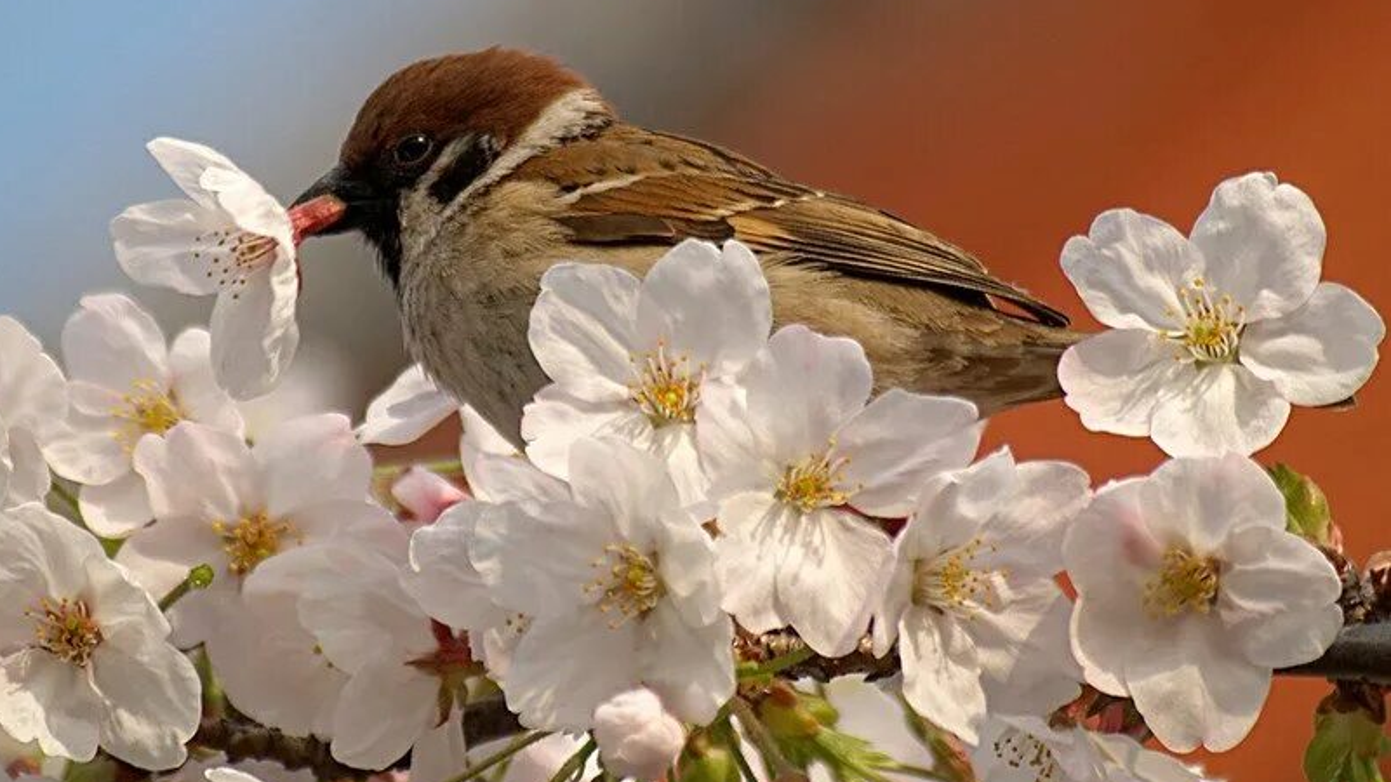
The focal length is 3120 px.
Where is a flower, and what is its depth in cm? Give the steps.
Pixel: (819, 483)
Endpoints: (781, 626), (854, 344)
Size in the image = sqrt((854 - 781)**2 + (626 - 344)**2) = 291 px
Actual size ~ 3.1 cm
Depth = focal length * actual size / size in the image = 3120 * 3.1 / 291 = 33.2 cm
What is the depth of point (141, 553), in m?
0.36
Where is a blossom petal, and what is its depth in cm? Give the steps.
Pixel: (256, 329)
Endpoints: (235, 397), (284, 247)
Size in the image = sqrt((284 - 235)**2 + (397 - 247)**2) = 158 px
Actual size ~ 1.8 cm
Depth = focal length * actual size / size in the image = 3120 * 1.8 / 158 = 35.5 cm
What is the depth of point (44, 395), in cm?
36.3
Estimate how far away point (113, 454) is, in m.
0.37
